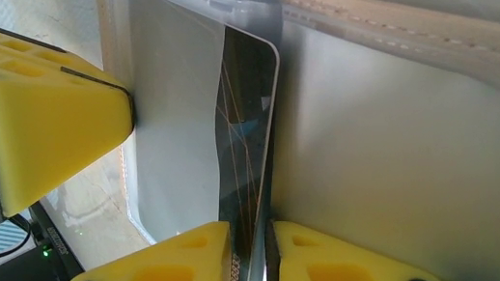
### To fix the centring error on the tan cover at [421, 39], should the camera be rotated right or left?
Right

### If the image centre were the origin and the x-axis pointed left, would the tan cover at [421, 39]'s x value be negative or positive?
Negative

